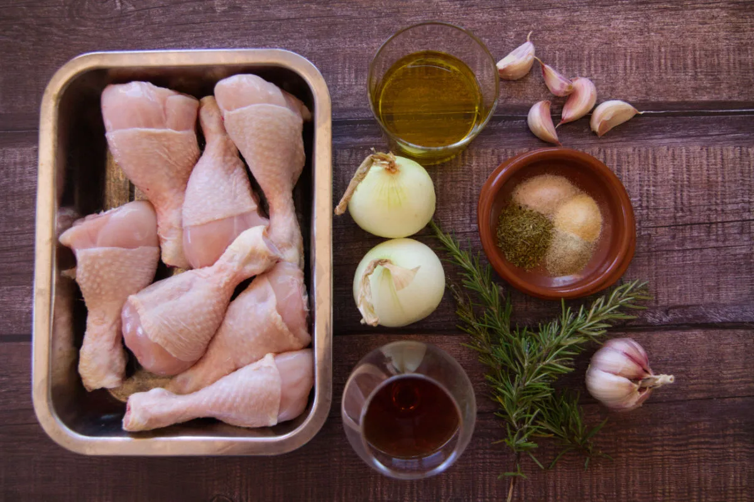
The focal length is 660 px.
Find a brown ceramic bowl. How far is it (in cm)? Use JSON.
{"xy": [590, 184], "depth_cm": 44.6}
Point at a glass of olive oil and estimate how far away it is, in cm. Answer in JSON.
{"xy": [433, 90], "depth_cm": 44.6}
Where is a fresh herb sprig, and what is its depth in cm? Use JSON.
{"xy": [532, 357], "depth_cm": 42.5}
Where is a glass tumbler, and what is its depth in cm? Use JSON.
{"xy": [442, 45], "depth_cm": 43.9}
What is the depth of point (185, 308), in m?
0.414
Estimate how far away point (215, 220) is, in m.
0.416
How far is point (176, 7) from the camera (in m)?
0.470
